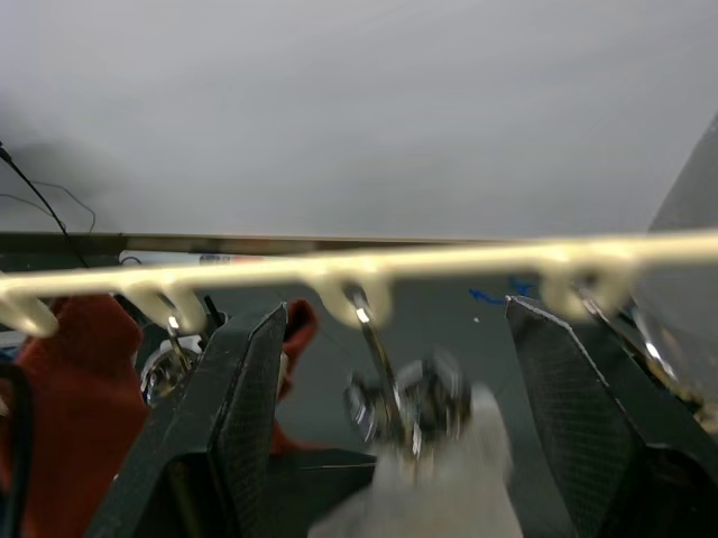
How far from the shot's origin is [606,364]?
7.0 cm

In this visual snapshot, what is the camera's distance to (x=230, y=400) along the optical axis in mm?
67

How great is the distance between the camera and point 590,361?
0.237 ft

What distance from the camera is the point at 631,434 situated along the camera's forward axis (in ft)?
0.201

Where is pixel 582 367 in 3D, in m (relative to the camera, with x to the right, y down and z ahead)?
(0.038, 0.017, 0.074)

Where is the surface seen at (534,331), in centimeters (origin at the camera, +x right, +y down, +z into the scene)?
(3.7, 1.3, 9.2)

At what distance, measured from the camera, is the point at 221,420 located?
0.064 metres

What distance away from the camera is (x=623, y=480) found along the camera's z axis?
63mm

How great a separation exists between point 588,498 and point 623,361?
0.92 inches

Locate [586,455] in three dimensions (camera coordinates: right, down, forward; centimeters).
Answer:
(3.7, 3.1, 7.1)

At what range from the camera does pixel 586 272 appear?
0.345ft

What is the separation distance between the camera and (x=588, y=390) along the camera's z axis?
0.071 m

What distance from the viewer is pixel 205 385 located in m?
0.069
